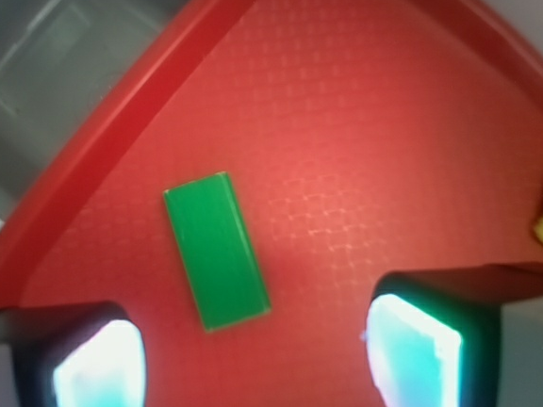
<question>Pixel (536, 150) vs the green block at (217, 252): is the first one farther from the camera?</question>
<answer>Yes</answer>
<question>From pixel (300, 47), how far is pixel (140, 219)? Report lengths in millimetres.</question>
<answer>113 millimetres</answer>
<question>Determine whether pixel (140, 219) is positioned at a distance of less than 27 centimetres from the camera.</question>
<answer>Yes</answer>
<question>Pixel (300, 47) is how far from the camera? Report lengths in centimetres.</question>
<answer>15 centimetres</answer>
